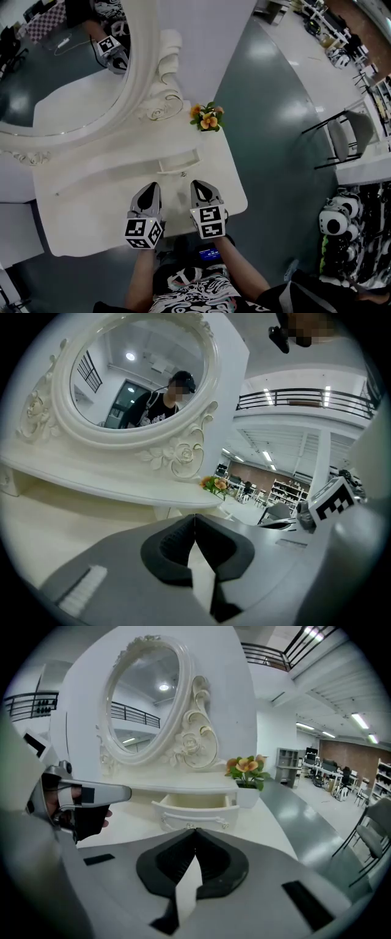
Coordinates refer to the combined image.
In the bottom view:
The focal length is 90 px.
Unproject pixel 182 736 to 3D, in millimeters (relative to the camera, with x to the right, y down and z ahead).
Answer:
(-44, -147, 276)

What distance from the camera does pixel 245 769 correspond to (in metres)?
0.216

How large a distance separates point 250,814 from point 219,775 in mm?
139

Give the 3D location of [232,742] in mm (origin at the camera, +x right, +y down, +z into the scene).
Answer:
(122, -135, 286)

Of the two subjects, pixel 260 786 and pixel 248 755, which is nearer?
pixel 260 786

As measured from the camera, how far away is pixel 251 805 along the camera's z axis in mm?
239

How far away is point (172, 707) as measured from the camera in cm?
23.9

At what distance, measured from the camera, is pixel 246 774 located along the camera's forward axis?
212 mm

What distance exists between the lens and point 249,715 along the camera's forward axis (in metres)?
0.248

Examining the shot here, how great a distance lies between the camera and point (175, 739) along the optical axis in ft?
0.954

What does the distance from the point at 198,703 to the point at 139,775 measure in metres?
0.355

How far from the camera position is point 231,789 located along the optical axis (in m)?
0.182

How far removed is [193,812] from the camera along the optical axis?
0.156 metres

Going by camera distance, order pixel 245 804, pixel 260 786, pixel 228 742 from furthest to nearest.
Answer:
pixel 228 742 → pixel 245 804 → pixel 260 786

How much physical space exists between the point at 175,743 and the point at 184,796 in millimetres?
186

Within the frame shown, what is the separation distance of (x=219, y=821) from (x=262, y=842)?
0.339ft

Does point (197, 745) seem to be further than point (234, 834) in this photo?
Yes

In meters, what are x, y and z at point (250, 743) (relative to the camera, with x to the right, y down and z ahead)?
(0.187, -0.135, 0.277)

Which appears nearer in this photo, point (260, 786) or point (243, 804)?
point (260, 786)

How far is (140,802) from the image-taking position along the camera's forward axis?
1.062 ft

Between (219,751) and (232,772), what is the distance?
9.8cm

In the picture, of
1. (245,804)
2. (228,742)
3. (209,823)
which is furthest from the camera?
(228,742)

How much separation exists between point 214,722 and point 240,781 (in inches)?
8.32
